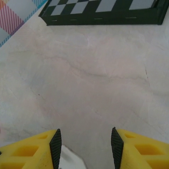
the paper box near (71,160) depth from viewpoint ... 24.0 cm
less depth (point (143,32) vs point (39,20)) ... Point (143,32)
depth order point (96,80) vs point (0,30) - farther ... Point (0,30)
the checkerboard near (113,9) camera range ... 29.3 cm
